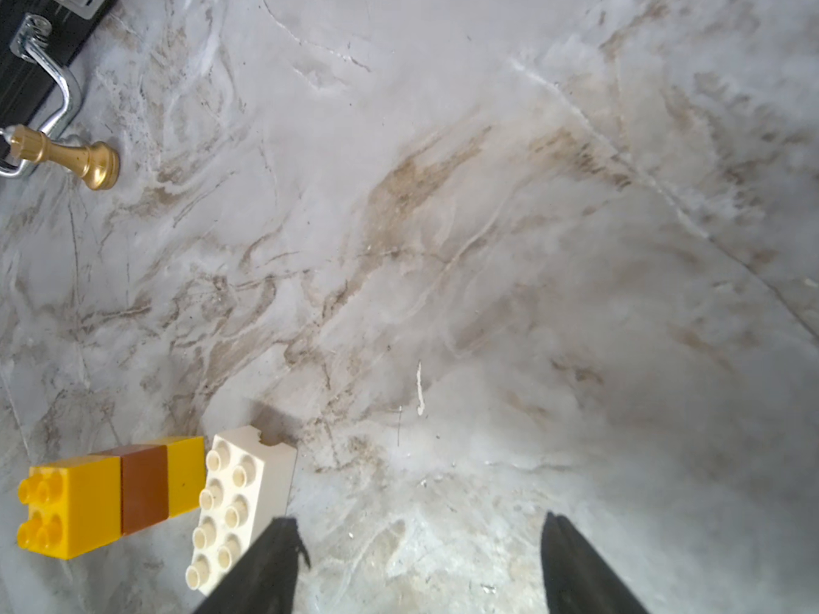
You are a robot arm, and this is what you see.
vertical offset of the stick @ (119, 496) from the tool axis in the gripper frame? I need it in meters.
0.058 meters down
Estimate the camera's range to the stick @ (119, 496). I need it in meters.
0.175 meters
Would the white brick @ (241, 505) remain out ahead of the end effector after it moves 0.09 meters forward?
No
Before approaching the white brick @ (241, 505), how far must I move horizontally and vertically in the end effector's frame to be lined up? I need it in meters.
0.076 meters to the left, then 0.056 meters down
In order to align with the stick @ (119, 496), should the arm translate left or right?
Left
